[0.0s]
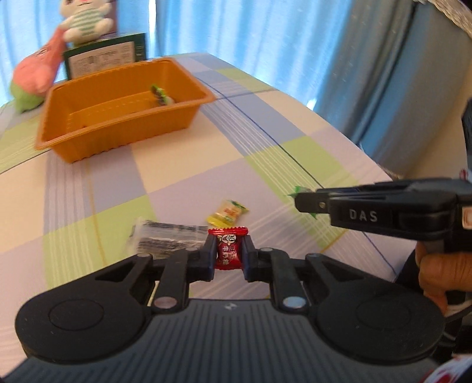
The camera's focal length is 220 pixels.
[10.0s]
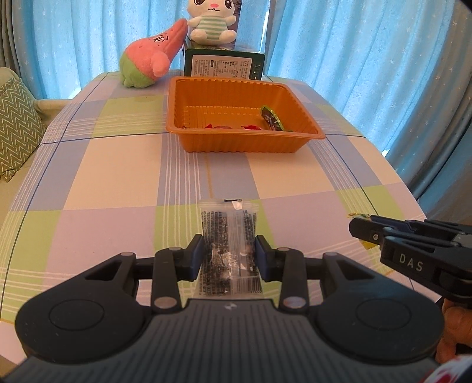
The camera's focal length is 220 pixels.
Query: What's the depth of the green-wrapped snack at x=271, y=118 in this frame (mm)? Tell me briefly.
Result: 431 millimetres.
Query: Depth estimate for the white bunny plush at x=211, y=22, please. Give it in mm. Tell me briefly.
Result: Approximately 423 millimetres.
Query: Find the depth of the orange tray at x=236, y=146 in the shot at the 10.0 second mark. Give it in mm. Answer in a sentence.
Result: The camera is 370 millimetres from the orange tray at x=236, y=146 in the shot at the 10.0 second mark.
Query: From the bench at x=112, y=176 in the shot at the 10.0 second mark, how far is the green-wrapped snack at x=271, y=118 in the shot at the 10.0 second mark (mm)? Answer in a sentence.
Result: It's about 319 millimetres.
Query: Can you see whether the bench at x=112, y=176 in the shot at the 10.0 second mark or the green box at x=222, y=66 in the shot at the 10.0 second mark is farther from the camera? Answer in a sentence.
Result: I'd go with the green box.
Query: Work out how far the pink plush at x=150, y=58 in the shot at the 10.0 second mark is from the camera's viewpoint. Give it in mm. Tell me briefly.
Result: Roughly 473 millimetres.
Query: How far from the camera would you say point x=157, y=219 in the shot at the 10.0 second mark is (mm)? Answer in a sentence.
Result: It's 271 millimetres away.
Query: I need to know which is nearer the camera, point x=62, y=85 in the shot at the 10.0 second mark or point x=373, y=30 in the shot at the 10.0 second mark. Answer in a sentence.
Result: Point x=373, y=30 in the shot at the 10.0 second mark is nearer.
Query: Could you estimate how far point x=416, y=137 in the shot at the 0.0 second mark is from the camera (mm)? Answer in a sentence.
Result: Point x=416, y=137 in the shot at the 0.0 second mark sits about 855 millimetres away.
